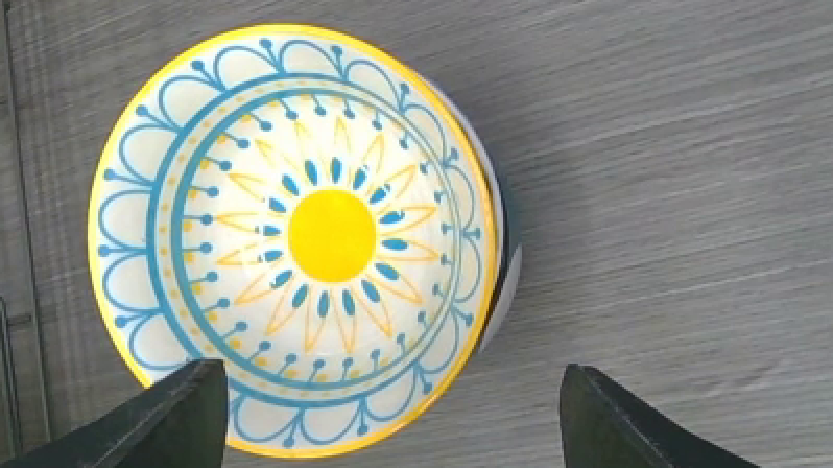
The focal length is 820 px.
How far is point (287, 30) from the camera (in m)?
0.22
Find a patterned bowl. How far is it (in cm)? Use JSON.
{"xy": [297, 218], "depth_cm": 27.4}
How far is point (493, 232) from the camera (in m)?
0.21
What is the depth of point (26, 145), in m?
0.41
